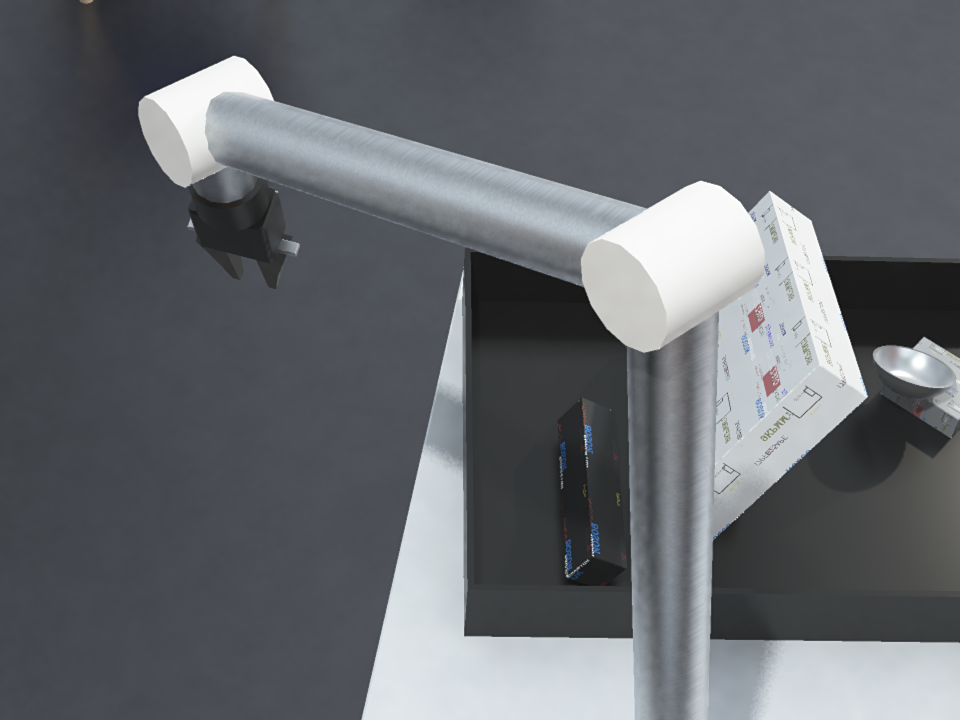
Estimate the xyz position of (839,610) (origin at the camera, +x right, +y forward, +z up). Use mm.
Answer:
(309, 1409, -215)

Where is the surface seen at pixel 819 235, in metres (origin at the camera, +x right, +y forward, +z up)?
(0.594, 2.875, 0.218)

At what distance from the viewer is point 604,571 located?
144.5 centimetres

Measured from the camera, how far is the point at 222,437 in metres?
2.531

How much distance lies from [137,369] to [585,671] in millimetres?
1376

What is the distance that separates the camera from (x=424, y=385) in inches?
102.99

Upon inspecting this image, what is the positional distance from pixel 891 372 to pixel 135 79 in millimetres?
1874

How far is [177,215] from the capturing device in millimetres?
2838

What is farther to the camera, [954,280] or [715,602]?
[954,280]

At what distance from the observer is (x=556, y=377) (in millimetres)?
1627

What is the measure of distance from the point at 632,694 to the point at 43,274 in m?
1.639

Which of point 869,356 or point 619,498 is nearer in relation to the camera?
point 619,498

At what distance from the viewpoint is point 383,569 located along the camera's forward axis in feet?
7.837

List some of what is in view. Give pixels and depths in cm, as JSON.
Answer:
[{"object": "bowl", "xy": [912, 372], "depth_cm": 160.7}]

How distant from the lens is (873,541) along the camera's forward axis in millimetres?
1515

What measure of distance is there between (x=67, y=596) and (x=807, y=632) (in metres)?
1.258

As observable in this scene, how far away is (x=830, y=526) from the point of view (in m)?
1.524

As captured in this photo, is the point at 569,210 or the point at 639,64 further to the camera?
the point at 639,64
